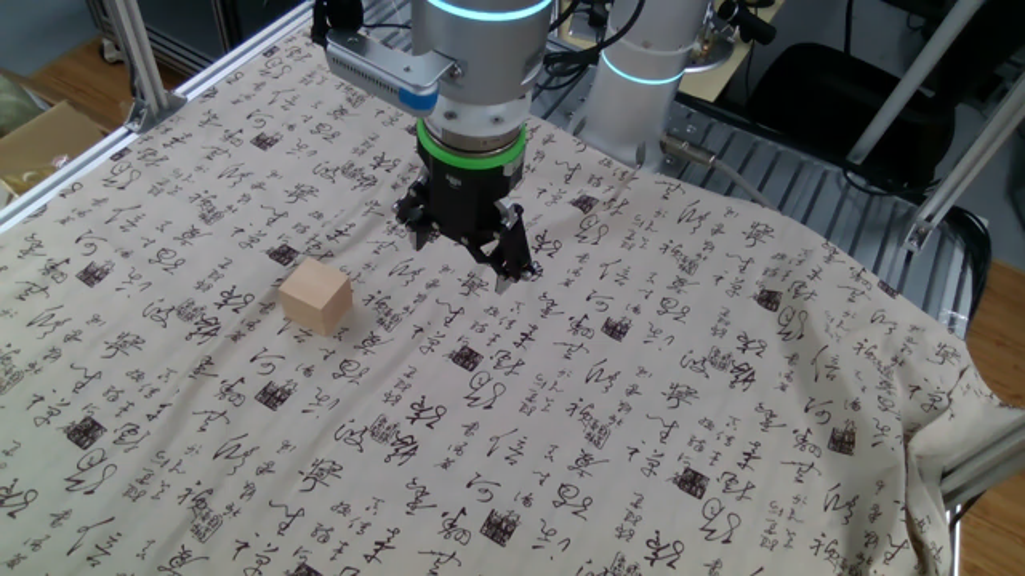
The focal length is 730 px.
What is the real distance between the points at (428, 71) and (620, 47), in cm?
55.6
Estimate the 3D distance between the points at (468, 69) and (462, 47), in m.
0.018
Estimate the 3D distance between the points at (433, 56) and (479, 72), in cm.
3.4
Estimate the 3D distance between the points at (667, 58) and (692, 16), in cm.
6.4
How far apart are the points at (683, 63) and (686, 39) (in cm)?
4.5
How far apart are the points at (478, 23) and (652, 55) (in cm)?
57.7
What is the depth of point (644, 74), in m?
1.009
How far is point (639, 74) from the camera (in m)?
1.012
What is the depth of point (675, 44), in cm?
97.2
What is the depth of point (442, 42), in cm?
48.6
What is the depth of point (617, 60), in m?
1.015
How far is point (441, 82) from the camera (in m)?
0.513
